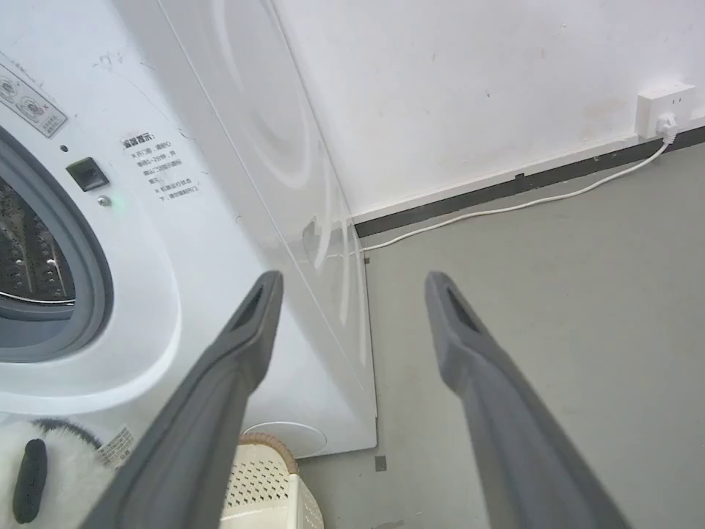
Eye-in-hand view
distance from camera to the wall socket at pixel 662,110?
Its depth is about 28.1 inches.
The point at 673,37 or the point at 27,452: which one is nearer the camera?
The point at 27,452 sits closer.
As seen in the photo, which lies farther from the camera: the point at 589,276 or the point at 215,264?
The more distant is the point at 589,276.
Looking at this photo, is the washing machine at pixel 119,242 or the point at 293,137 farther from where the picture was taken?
The point at 293,137 sits farther back.
